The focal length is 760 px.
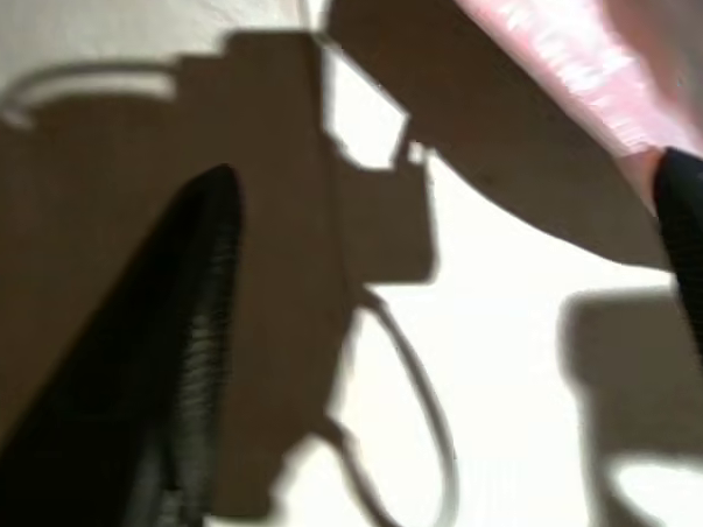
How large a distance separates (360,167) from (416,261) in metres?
0.053

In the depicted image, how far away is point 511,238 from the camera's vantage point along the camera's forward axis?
366mm

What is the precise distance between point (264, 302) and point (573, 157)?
0.541ft

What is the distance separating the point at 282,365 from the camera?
38.2 cm

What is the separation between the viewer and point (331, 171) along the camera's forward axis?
1.205ft

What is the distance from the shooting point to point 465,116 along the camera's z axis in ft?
1.180

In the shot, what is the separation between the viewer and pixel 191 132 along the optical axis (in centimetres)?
36.7

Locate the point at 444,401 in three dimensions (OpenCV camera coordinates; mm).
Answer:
(46, 68, 380)

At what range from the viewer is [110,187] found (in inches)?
14.67

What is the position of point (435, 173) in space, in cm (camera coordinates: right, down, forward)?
(4.0, -4.4, 36.5)

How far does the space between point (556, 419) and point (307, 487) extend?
0.424ft

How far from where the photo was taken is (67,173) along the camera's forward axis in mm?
372

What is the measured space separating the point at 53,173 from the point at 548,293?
0.810ft

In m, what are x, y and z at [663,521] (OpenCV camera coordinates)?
(0.158, 0.130, 0.386)

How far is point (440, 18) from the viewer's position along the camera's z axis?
1.157 feet

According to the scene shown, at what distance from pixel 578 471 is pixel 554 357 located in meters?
0.060

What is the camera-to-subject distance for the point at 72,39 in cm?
36.0

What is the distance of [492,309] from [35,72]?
9.73 inches
